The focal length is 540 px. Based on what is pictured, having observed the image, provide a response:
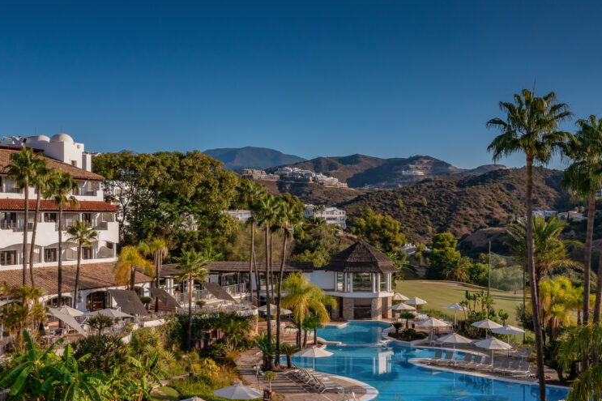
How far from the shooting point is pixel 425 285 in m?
62.4

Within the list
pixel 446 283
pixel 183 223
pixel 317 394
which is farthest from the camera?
pixel 446 283

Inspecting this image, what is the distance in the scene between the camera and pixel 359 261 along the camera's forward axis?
48547mm

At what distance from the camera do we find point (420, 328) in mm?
42430

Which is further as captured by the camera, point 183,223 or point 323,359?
point 183,223

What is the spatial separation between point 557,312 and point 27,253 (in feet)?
110

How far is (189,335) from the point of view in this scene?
32.4 metres

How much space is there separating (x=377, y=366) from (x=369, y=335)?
859 centimetres

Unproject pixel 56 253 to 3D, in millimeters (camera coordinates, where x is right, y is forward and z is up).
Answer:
(-18095, 38900, -3901)

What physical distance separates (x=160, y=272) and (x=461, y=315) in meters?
26.3

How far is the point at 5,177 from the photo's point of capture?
3679 centimetres

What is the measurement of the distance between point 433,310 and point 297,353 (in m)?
19.4

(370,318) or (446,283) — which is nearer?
(370,318)

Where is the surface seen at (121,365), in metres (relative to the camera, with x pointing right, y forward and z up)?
(-7.51, 21.90, -6.91)

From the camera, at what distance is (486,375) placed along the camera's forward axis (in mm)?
30589

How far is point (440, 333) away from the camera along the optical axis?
136ft

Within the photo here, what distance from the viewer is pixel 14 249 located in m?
35.5

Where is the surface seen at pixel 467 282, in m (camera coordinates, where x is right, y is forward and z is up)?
(21.45, 70.15, -10.64)

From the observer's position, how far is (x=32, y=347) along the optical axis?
62.3 feet

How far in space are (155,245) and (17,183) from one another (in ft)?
32.8

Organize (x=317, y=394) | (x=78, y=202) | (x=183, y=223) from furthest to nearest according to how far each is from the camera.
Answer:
(x=183, y=223)
(x=78, y=202)
(x=317, y=394)

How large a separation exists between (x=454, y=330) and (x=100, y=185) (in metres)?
32.2

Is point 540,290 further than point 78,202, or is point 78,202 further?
point 78,202
